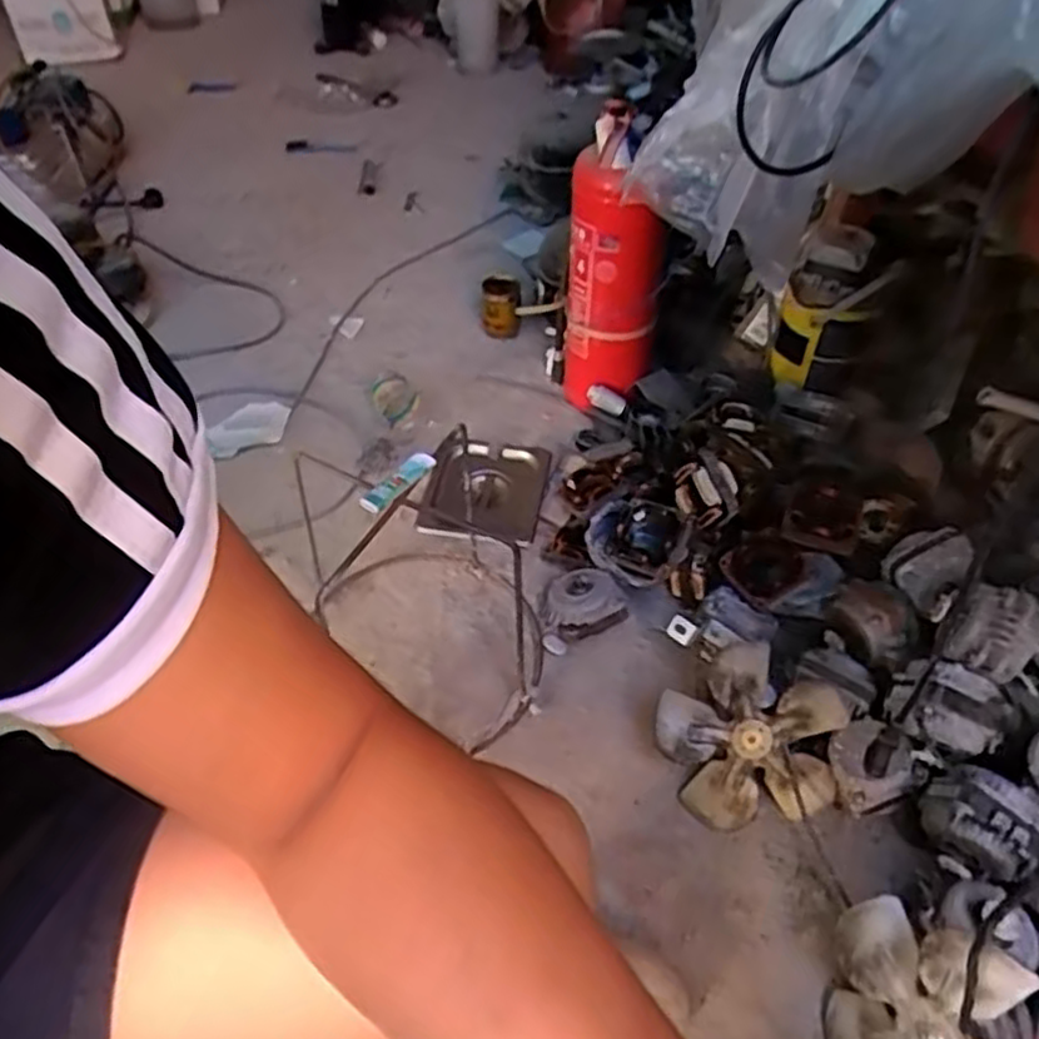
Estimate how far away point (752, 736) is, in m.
0.817
